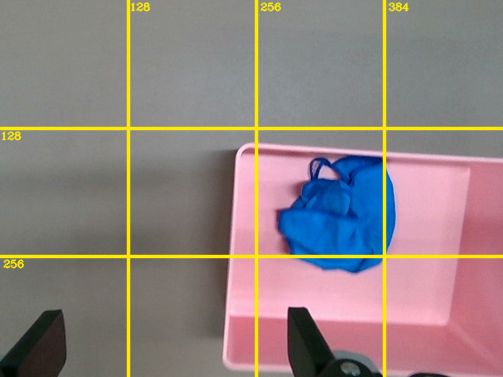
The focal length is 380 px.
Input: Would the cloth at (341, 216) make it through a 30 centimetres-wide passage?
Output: yes
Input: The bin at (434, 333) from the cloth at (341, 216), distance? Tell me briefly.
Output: Somewhere around 21.7 centimetres.
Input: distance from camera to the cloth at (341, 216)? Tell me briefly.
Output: Depth: 43.9 centimetres.
